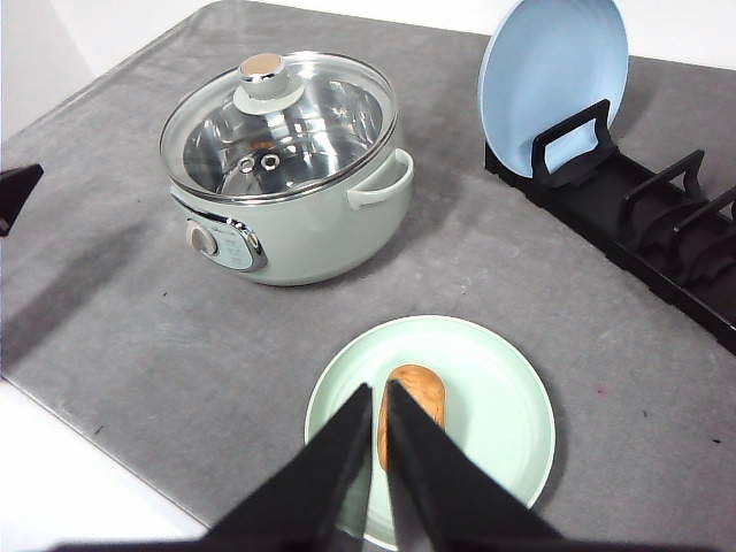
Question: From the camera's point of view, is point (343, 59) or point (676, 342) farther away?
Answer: Comparing point (676, 342) with point (343, 59), the object at greater depth is point (343, 59).

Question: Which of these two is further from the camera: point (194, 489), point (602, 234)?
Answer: Of point (194, 489) and point (602, 234), the one sitting further away is point (602, 234).

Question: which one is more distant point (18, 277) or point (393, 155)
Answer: Comparing how far point (18, 277) and point (393, 155) are from the camera, the farther is point (18, 277).

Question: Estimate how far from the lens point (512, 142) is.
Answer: Looking through the camera, point (512, 142) is about 0.575 metres away.

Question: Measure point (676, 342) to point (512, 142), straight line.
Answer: The segment joining point (676, 342) and point (512, 142) has a length of 0.262 metres.

